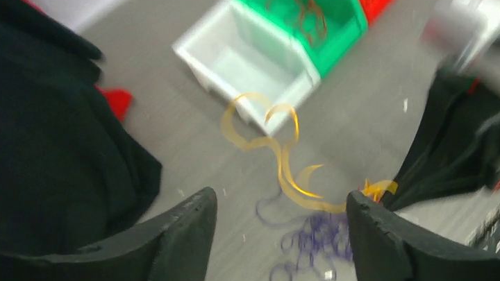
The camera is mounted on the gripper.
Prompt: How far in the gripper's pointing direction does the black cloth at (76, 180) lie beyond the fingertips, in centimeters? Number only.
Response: 12.6

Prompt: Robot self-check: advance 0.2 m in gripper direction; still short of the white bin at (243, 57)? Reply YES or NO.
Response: YES

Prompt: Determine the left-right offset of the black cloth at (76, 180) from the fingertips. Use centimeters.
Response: left by 24.8

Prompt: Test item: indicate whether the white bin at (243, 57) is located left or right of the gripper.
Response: left

